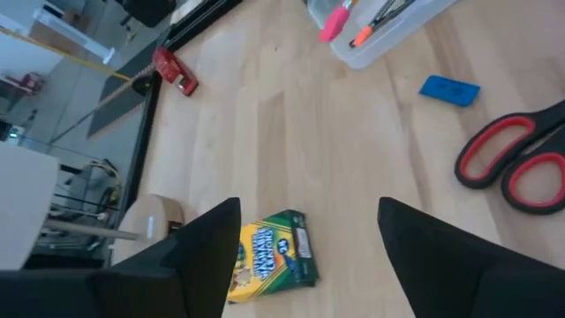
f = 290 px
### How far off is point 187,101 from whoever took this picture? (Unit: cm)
56.0cm

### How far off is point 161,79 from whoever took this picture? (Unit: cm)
66.5cm

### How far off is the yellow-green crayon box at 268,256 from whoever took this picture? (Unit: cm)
28.9cm

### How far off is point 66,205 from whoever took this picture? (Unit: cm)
263.4cm

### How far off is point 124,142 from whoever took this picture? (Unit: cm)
282.2cm

